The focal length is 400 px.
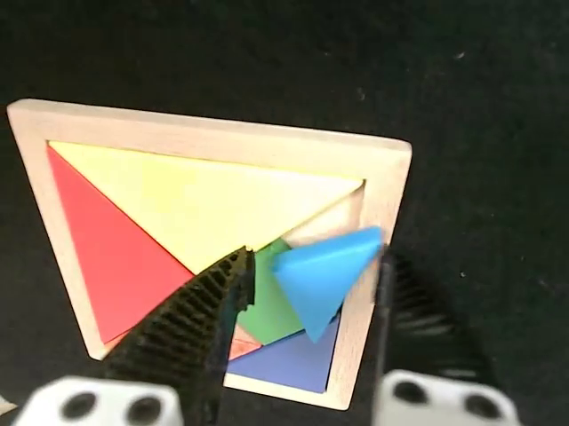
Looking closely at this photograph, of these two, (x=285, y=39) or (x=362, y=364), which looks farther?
(x=362, y=364)

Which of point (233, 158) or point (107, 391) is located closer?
point (107, 391)

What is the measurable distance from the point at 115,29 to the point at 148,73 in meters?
0.013

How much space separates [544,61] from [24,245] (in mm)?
183

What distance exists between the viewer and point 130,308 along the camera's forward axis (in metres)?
0.162

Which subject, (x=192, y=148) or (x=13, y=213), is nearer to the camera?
(x=192, y=148)

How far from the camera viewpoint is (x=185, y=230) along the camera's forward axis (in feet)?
0.450

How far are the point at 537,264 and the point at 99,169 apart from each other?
14.7 centimetres

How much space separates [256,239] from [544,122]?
0.090 metres

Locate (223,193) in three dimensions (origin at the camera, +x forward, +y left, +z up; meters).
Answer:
(0.127, 0.018, 0.004)

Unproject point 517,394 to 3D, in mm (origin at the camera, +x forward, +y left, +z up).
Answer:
(171, -101, -80)

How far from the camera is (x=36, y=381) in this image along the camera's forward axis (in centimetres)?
20.9

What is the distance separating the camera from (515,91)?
0.352 feet

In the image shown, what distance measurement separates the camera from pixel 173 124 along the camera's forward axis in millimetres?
118

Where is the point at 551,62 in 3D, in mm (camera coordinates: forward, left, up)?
(102, -69, 37)

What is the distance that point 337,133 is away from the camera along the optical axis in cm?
11.7

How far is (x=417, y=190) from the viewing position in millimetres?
126

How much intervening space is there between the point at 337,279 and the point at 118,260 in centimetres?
8.1

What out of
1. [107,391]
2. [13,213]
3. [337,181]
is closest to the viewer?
[107,391]

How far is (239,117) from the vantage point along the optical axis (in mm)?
119

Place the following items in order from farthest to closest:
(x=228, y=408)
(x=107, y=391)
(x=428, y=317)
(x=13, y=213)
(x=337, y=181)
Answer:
(x=228, y=408)
(x=13, y=213)
(x=337, y=181)
(x=428, y=317)
(x=107, y=391)

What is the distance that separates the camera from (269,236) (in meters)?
0.133

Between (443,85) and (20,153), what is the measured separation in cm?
13.4
